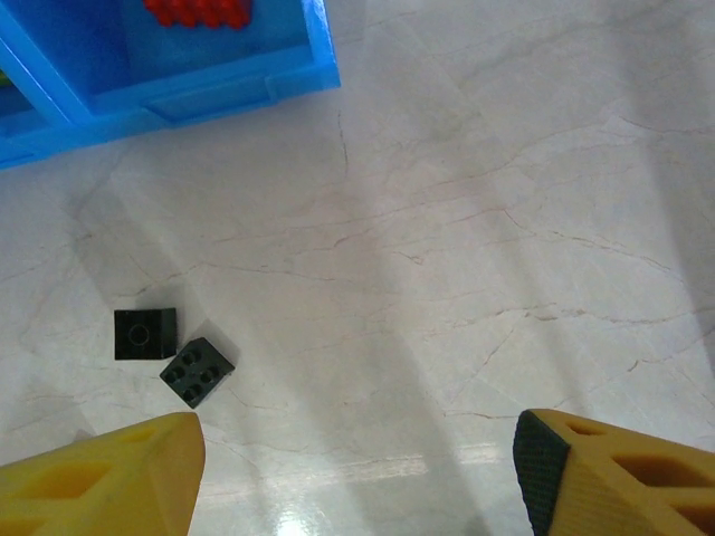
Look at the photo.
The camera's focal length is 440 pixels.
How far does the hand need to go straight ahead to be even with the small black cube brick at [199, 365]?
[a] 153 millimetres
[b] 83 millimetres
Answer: a
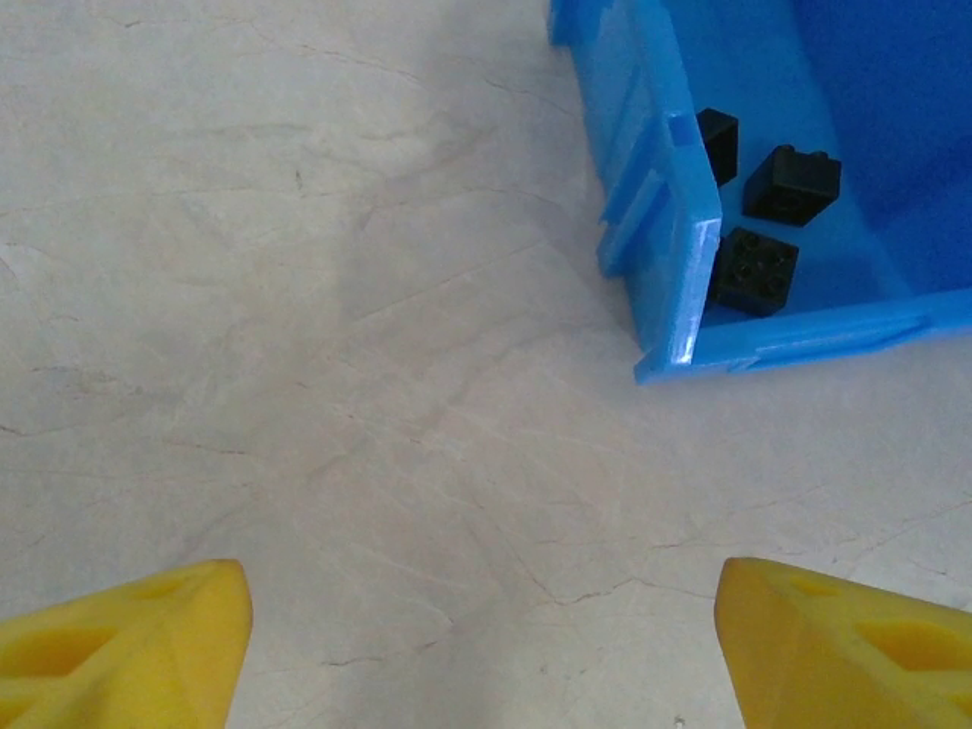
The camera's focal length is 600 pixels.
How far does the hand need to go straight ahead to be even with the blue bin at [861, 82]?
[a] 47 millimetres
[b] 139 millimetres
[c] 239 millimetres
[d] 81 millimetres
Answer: c
